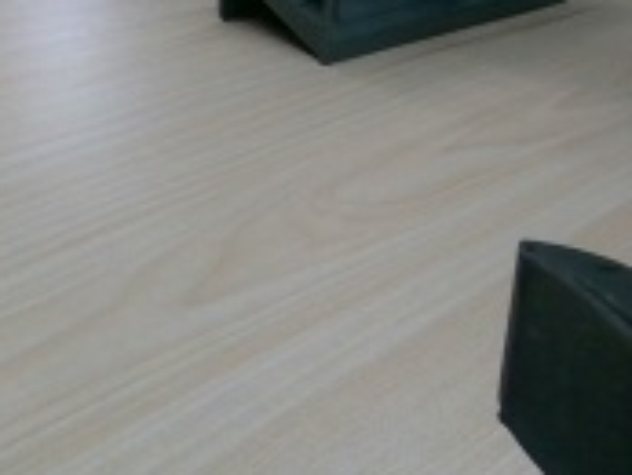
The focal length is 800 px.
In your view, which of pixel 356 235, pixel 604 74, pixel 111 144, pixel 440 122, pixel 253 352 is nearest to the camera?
pixel 253 352

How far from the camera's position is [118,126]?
35.2cm

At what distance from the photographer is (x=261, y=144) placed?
35.2 centimetres

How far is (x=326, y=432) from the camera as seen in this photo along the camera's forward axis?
21.1cm

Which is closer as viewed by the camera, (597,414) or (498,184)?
(597,414)

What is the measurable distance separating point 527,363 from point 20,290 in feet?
0.612

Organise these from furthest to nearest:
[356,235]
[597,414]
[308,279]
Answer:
1. [356,235]
2. [308,279]
3. [597,414]

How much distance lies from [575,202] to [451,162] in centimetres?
5.2

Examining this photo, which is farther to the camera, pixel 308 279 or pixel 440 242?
pixel 440 242

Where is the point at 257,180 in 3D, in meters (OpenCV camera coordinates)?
(-0.025, -0.023, 0.324)

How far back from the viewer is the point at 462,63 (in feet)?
1.518

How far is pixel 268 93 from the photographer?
0.401 m

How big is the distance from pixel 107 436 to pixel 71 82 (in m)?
0.243

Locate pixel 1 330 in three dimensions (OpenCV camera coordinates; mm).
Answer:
(-94, 28, 227)

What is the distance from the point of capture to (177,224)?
0.288m

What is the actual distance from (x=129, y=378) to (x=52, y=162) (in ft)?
0.442

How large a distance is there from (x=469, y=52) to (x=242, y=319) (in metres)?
0.289

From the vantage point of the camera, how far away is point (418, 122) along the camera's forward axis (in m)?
0.389

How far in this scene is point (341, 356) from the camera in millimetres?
238

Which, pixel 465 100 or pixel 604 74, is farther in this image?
pixel 604 74

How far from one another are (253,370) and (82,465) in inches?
2.28

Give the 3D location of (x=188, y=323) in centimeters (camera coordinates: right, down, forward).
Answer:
(-4.0, 2.6, 24.2)

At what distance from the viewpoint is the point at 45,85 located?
15.14 inches
